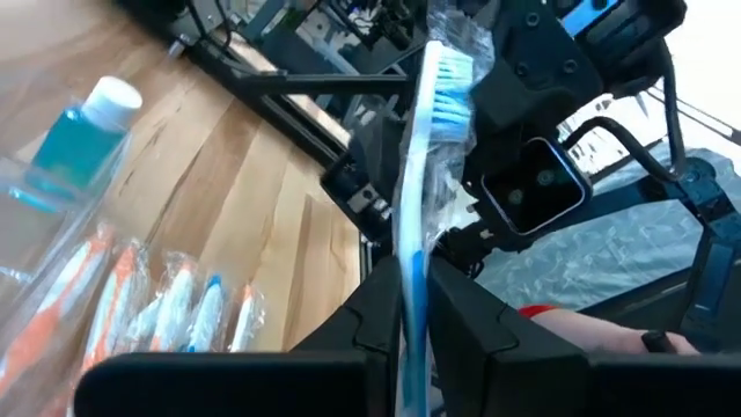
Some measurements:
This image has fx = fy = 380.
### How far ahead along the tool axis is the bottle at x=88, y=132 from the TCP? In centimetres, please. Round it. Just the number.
11

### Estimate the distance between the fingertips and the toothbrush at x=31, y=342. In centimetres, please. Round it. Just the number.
20

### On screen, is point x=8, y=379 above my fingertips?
no

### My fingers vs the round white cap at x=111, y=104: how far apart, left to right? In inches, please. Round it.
left by 6

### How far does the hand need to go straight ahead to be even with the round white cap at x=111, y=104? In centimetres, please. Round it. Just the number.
12

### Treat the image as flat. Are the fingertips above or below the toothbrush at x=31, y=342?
above

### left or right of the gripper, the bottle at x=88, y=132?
left

